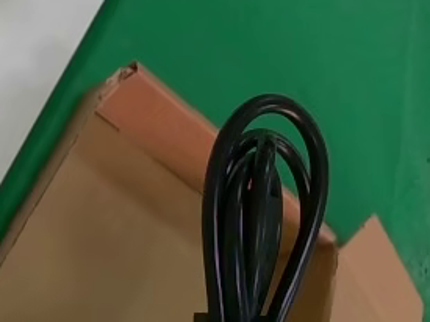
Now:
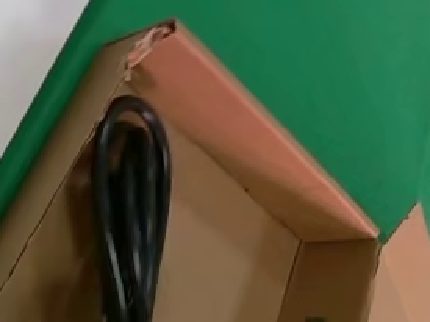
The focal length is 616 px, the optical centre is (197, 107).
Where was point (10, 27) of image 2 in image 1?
[9, 78]
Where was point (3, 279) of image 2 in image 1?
[5, 251]
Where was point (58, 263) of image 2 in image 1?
[55, 262]
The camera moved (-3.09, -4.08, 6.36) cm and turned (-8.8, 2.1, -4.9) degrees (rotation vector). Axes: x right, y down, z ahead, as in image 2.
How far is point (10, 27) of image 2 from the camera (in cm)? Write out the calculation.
Same point in image 1: (9, 78)
Lens distortion: small
Corrected for the turn = (9, 78) rotated by (8.8, -2.1, 4.9) degrees = (-13, -37)
Disparity in y = -37 - 27 = -64 px
Pixels from centre = -37 - 107 = -144 px
Depth = (focal length * move down - pixels from centre * move ahead) / disparity = (616 * (-4.08) - (-144) * 6.36) / (-64) = (-2513.28 - (-915.84)) / (-64) = -1597.44 / (-64) = 25.0 cm
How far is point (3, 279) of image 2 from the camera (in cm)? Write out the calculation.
Same point in image 1: (5, 251)
Lens distortion: small
Corrected for the turn = (5, 251) rotated by (8.8, -2.1, 4.9) degrees = (-23, 138)
Disparity in y = 138 - 279 = -141 px
Pixels from centre = 138 - 107 = 31 px
Depth = (focal length * move down - pixels from centre * move ahead) / disparity = (616 * (-4.08) - 31 * 6.36) / (-141) = (-2513.28 - 197.16) / (-141) = -2710.44 / (-141) = 19.2 cm
